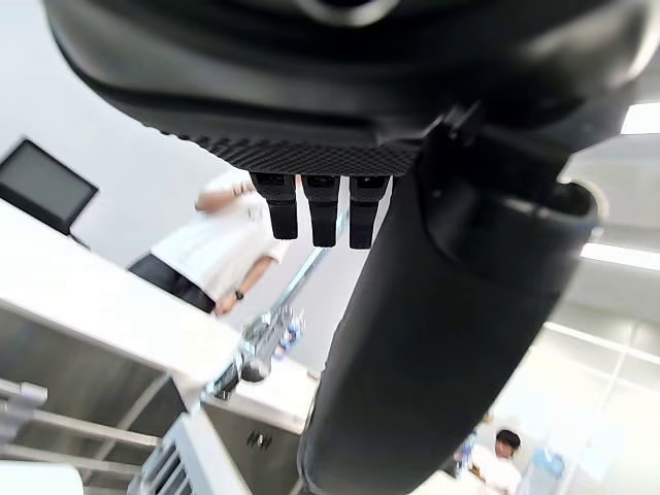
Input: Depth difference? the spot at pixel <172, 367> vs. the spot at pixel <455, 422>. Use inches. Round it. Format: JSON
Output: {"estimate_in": 13}
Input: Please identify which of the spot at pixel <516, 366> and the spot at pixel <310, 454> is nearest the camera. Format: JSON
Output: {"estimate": "spot at pixel <516, 366>"}
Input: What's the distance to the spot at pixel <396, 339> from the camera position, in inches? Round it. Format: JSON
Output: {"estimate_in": 3}
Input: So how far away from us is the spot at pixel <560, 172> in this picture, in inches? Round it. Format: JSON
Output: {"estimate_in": 2}
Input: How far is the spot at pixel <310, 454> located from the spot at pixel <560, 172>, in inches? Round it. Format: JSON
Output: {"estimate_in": 4}
